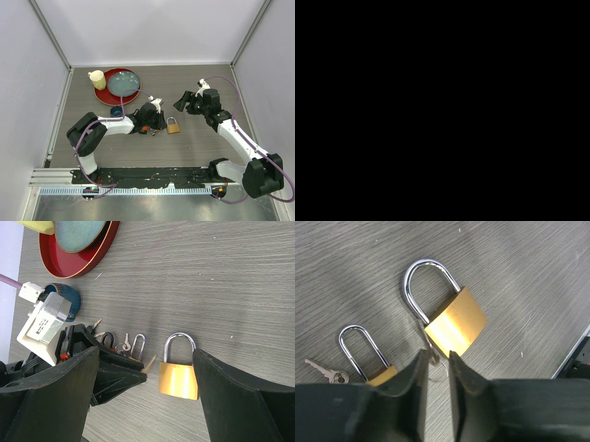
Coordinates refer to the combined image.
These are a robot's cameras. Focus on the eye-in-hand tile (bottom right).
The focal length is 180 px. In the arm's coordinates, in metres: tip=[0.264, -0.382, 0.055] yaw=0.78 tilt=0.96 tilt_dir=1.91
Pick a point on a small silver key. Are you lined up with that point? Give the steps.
Small silver key: at (428, 346)
Going straight down, the gripper lands at: (418, 349)
Gap right in the image ≈ 0.011 m
Gap up in the image ≈ 0.002 m
Image right, in the arm's axes = (cos(yaw), sin(yaw)) = (cos(0.78), sin(0.78)) = (0.711, 0.703)
Image up, in the arm's axes = (-sin(yaw), cos(yaw)) = (-0.703, 0.711)
Move = gap right * image right + gap up * image up = 0.011 * (0.711, 0.703) + 0.002 * (-0.703, 0.711) = (0.006, 0.009) m
Target = tip + move = (0.264, -0.382) + (0.006, 0.009) = (0.270, -0.373) m
Length of the move = sqrt(0.006^2 + 0.009^2) = 0.011 m
Lined up (within 0.02 m)? 0.011 < 0.02, so yes
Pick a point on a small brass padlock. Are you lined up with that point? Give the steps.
Small brass padlock: at (365, 355)
Going straight down, the gripper lands at: (418, 349)
Gap right in the image ≈ -0.050 m
Gap up in the image ≈ -0.002 m
Image right, in the arm's axes = (cos(yaw), sin(yaw)) = (cos(0.78), sin(0.78)) = (0.711, 0.703)
Image up, in the arm's axes = (-sin(yaw), cos(yaw)) = (-0.703, 0.711)
Move = gap right * image right + gap up * image up = -0.050 * (0.711, 0.703) + (-0.002) * (-0.703, 0.711) = (-0.034, -0.037) m
Target = tip + move = (0.264, -0.382) + (-0.034, -0.037) = (0.230, -0.419) m
Length of the move = sqrt((-0.034)^2 + (-0.037)^2) = 0.050 m
Lined up (within 0.02 m)? 0.050 >= 0.02, so no
